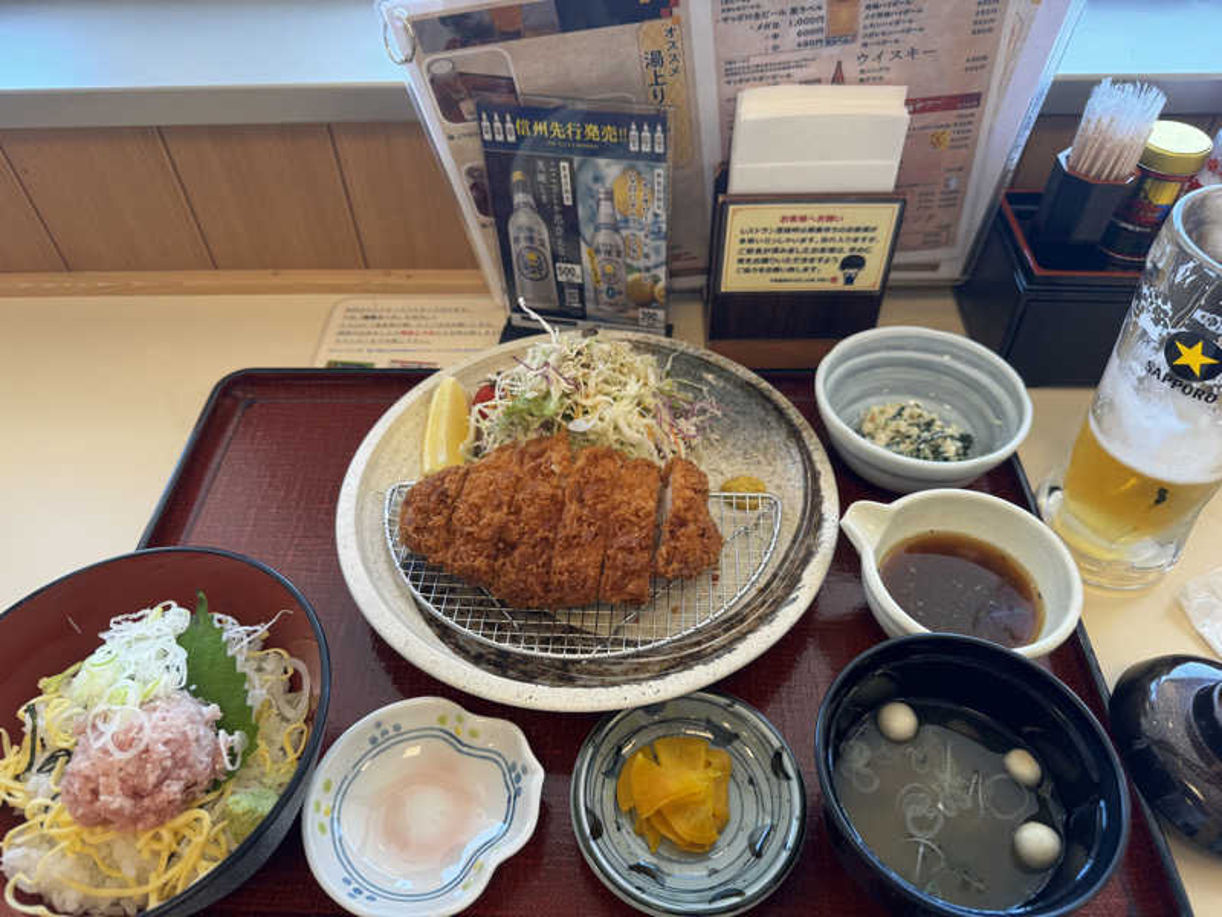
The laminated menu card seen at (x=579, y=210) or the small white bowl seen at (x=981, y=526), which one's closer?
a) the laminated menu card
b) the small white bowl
b)
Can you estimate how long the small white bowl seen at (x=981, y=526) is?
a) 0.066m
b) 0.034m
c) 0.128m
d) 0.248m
c)
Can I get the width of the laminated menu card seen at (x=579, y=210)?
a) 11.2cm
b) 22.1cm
a)
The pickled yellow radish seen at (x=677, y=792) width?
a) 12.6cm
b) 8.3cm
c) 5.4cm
c)
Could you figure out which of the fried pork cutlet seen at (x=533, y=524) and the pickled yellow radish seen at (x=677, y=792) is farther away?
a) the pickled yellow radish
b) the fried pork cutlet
b)
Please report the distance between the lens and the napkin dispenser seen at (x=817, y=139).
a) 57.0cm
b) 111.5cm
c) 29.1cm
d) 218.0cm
a)
